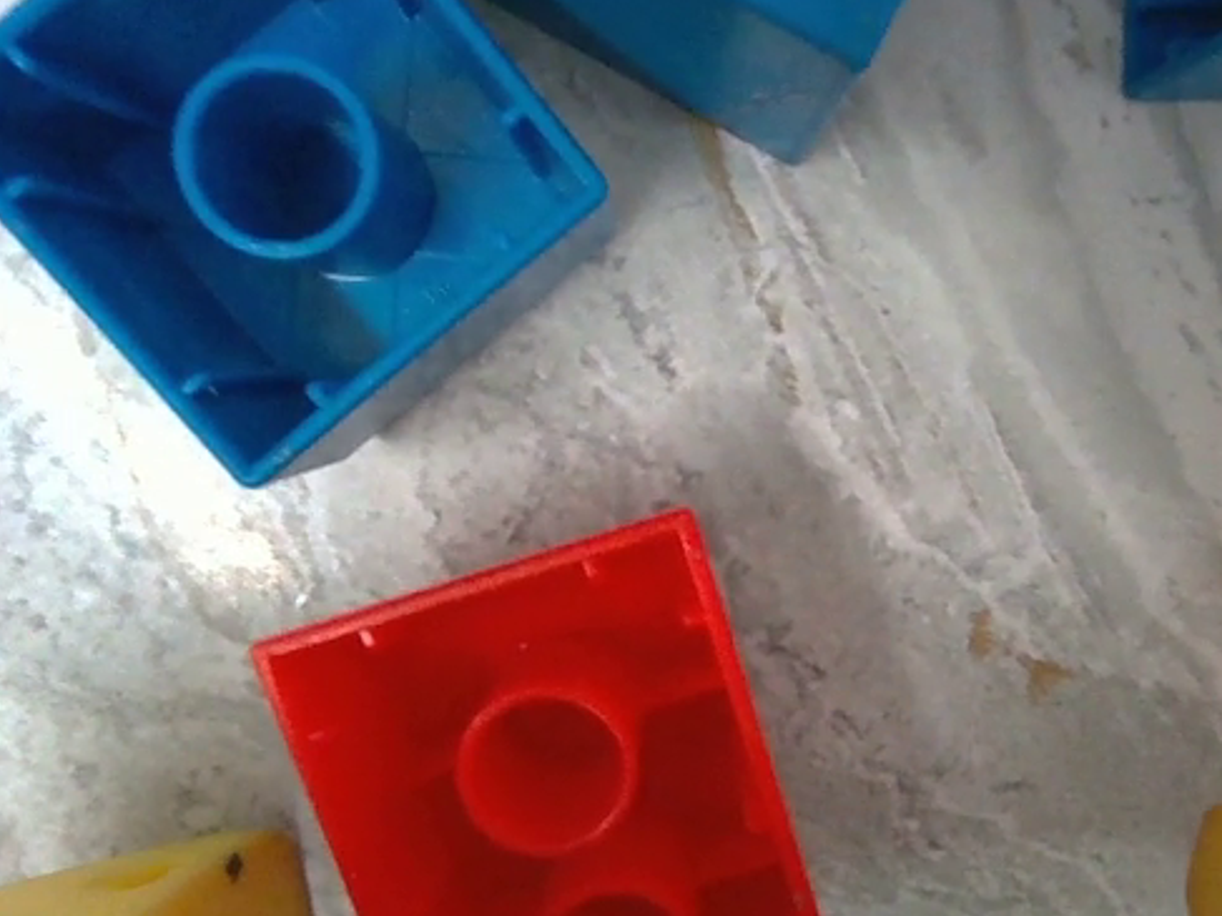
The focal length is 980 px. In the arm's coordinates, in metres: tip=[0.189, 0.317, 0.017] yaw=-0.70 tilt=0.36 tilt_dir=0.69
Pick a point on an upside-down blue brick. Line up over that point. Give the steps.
Upside-down blue brick: at (267, 164)
Going straight down, the gripper lands at: (744, 861)
Error right in the picture ≈ -0.035 m
Error up in the picture ≈ 0.062 m
Picture right, in the arm's axes = (cos(yaw), sin(yaw)) = (cos(-0.70), sin(-0.70)) = (0.765, -0.644)
Picture up, in the arm's axes = (-sin(yaw), cos(yaw)) = (0.644, 0.765)
Move = error right × picture right + error up × picture up = -0.035 × (0.765, -0.644) + 0.062 × (0.644, 0.765) = (0.013, 0.070) m
New position = tip + move = (0.189, 0.317) + (0.013, 0.070) = (0.202, 0.387) m
Distance to move = √(0.013² + 0.070²) = 0.071 m
Already lined up (within 0.02 m)? 0.071 ≥ 0.02, so no
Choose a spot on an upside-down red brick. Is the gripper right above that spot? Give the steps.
Upside-down red brick: at (568, 831)
Going straight down, the gripper lands at: (744, 861)
Error right in the picture ≈ -0.015 m
Error up in the picture ≈ 0.013 m
Picture right, in the arm's axes = (cos(yaw), sin(yaw)) = (cos(-0.70), sin(-0.70)) = (0.765, -0.644)
Picture up, in the arm's axes = (-sin(yaw), cos(yaw)) = (0.644, 0.765)
Move = error right × picture right + error up × picture up = -0.015 × (0.765, -0.644) + 0.013 × (0.644, 0.765) = (-0.003, 0.020) m
New position = tip + move = (0.189, 0.317) + (-0.003, 0.020) = (0.186, 0.337) m
Distance to move = √((-0.003)² + 0.020²) = 0.02022 m
Lined up (within 0.02 m)? 0.02022 ≥ 0.02, so no
